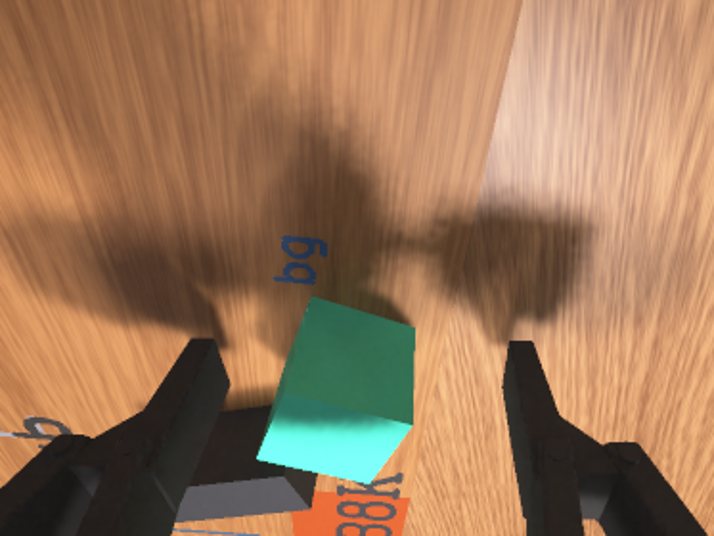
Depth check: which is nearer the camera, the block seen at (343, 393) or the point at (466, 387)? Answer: the block seen at (343, 393)
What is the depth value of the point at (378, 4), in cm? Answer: 8.5 cm
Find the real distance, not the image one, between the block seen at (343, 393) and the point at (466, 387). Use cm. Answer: 6.0 cm
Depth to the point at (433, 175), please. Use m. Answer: 0.106 m
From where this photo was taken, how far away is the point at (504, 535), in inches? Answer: 9.1 in
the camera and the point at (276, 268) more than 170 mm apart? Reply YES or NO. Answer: NO
